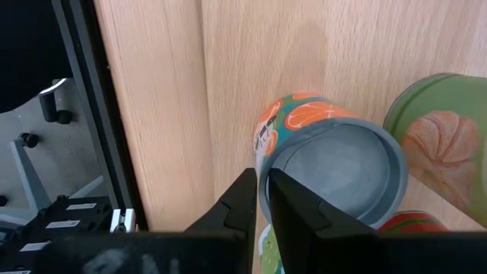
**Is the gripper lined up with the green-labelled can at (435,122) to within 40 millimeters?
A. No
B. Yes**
A

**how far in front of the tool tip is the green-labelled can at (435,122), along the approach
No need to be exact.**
22 millimeters.

